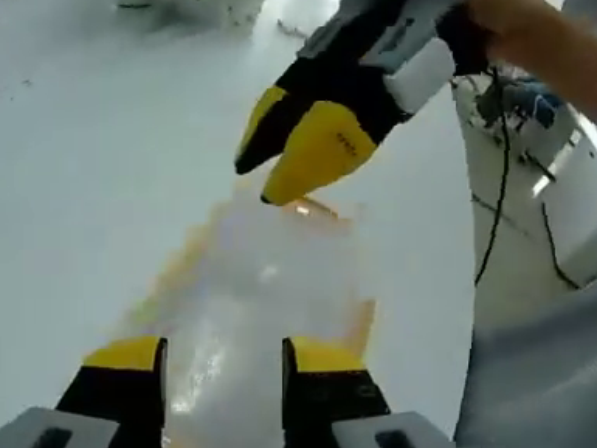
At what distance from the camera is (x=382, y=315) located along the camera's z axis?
0.275 meters

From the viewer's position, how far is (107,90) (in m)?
0.337

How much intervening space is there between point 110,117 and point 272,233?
8.87 inches

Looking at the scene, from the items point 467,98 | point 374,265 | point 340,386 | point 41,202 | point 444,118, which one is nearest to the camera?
point 340,386

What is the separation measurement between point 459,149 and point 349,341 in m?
0.428

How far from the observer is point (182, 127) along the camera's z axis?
33.5 centimetres

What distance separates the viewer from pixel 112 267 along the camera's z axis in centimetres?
22.0

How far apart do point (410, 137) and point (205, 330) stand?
1.364ft

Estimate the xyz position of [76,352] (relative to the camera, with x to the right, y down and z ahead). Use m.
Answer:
(-0.143, 0.094, 0.174)

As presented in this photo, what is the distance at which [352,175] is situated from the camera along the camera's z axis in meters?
0.375

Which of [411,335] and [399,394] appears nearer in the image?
[399,394]

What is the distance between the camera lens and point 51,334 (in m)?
0.172

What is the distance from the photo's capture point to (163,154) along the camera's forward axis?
0.304 meters

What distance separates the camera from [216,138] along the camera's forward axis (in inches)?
13.45

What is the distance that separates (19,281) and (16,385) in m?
0.084

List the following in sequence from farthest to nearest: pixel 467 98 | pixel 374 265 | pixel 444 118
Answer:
1. pixel 467 98
2. pixel 444 118
3. pixel 374 265

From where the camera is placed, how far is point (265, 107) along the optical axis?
16.6 cm

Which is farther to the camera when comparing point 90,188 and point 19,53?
point 19,53

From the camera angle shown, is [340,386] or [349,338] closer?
[340,386]

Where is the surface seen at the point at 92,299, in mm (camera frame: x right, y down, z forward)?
(-145, 60, 199)

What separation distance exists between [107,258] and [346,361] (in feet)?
0.667

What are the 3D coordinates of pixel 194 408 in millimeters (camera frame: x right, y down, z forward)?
(-61, 124, 184)

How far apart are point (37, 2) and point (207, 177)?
732mm
